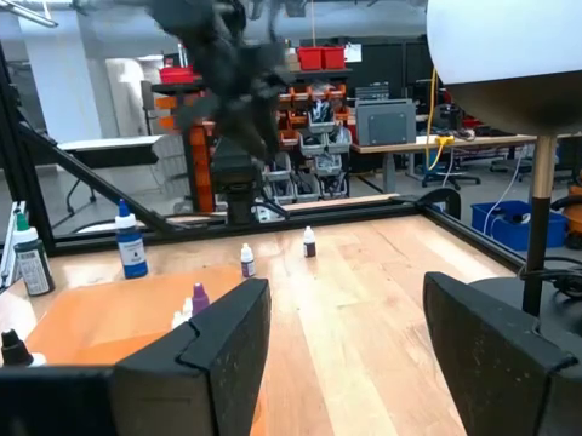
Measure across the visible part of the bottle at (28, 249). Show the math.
Actual size ≈ 12.3 cm
Endpoints: (18, 212), (41, 294)
Size in pixels = sqrt((41 - 18)^2 + (294 - 212)^2) = 85 px
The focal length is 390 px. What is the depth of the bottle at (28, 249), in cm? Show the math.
Depth = focal length * actual size / size in pixels = 390 * 12.3 / 85 = 56.4 cm
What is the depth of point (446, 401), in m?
0.318
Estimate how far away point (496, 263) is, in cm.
56.3
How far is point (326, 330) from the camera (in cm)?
43.0
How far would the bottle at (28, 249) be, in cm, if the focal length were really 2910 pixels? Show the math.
Depth = focal length * actual size / size in pixels = 2910 * 12.3 / 85 = 421.1 cm
